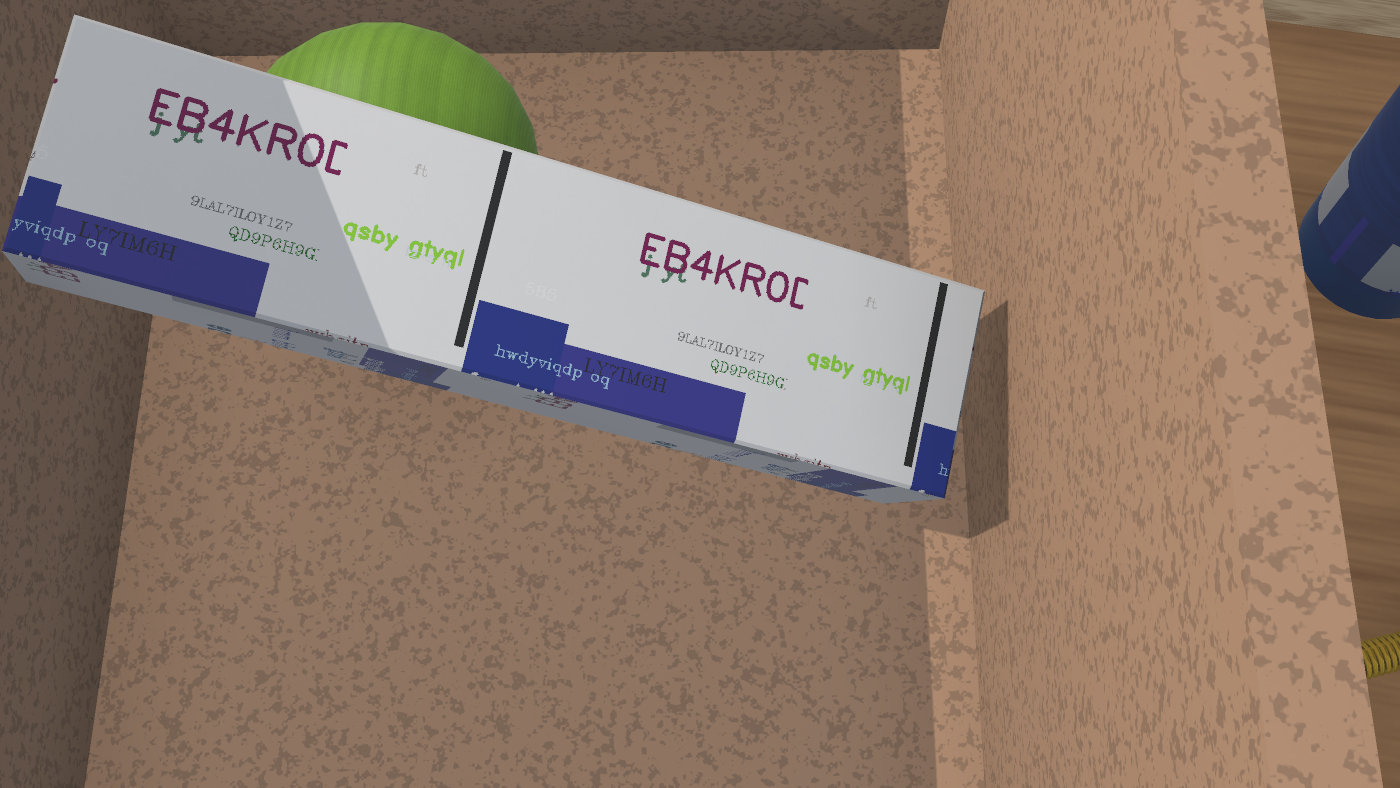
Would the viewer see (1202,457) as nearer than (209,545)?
Yes

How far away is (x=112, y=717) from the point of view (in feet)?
1.334

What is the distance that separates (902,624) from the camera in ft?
1.348

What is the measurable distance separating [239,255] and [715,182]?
18.5cm

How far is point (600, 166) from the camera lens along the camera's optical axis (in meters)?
0.463

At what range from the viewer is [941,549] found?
0.418 m

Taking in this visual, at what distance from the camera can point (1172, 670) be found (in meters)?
0.225

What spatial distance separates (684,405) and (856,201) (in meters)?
0.149

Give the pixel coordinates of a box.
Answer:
(486, 270)

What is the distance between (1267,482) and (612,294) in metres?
0.163

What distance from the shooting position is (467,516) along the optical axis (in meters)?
0.425

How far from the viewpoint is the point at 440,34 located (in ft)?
1.256

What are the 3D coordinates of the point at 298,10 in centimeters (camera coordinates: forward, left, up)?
(45.8, 12.0, 11.4)

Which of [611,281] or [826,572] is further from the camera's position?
[826,572]

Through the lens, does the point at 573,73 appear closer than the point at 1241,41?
No

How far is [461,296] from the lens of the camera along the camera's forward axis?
318mm

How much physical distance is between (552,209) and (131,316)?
0.169 metres

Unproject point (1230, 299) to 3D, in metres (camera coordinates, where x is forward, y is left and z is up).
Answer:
(0.207, -0.071, 0.013)
